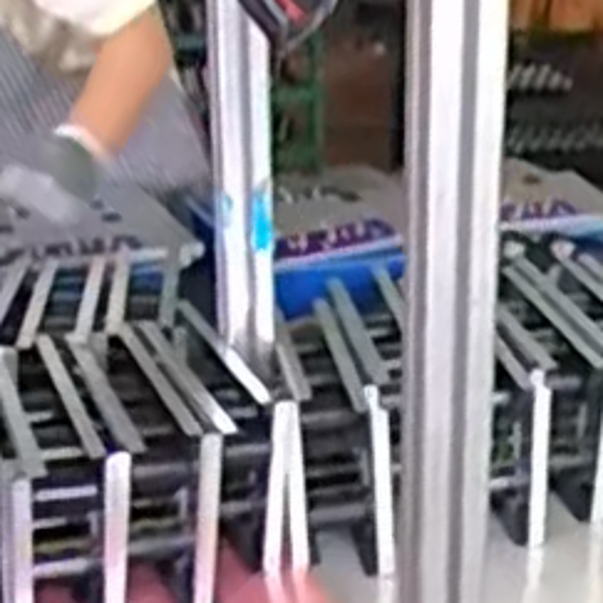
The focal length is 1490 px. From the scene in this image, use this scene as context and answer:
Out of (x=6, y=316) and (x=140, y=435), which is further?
(x=6, y=316)

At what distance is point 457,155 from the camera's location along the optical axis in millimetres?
731

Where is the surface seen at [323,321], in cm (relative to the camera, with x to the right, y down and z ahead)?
(2.0, 1.7, 128.2)

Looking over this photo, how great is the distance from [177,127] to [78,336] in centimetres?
62.0

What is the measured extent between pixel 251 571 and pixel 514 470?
22.8 cm

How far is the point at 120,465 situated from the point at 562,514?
1.287 feet

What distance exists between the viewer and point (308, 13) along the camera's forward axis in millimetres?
684

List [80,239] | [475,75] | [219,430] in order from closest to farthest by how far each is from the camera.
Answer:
[475,75] < [219,430] < [80,239]

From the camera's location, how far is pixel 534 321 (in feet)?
4.294

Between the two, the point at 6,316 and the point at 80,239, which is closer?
the point at 6,316

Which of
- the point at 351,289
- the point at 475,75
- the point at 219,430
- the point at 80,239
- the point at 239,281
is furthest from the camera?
the point at 80,239

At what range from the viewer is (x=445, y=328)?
761 millimetres

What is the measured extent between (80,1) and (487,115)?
1.156 metres

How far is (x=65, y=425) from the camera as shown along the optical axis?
3.668 feet

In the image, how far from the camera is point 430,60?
2.372ft

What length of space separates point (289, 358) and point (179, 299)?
147 millimetres

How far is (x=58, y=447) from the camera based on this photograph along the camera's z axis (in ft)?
3.524

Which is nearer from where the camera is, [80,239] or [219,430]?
[219,430]

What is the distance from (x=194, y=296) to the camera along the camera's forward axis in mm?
1344

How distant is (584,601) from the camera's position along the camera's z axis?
4.098ft

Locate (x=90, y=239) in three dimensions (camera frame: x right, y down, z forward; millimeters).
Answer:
(-228, -67, 1667)

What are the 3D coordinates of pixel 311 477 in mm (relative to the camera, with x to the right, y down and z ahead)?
(8, 138, 1166)

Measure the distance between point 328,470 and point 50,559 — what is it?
0.733ft
